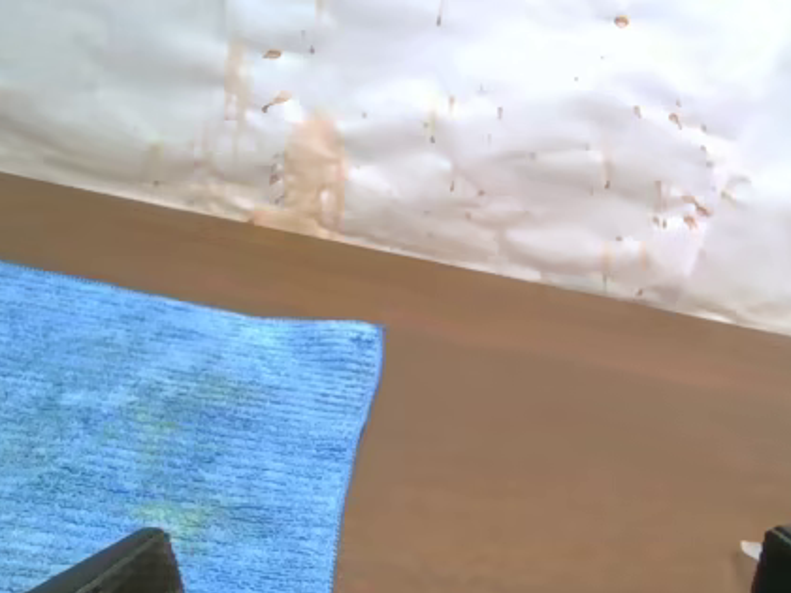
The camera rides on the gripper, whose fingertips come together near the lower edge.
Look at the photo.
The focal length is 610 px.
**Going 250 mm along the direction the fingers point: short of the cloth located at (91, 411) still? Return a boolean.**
false

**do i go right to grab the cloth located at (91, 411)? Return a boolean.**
false

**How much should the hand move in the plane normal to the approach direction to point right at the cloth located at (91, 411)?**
212 mm left, 110 mm down

